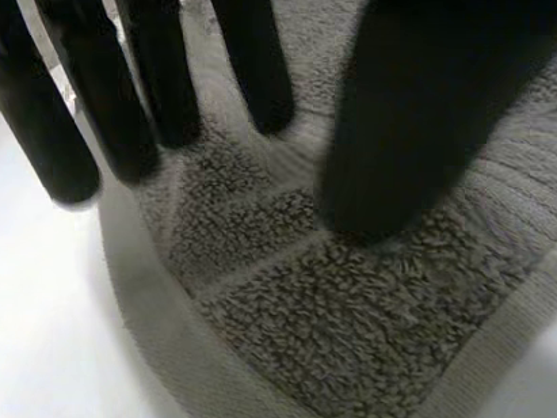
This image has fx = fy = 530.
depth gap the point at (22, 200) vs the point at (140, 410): 6.9in
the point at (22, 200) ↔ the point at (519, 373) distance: 11.8in
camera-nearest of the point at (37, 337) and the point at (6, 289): the point at (37, 337)
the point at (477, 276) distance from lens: 5.0in
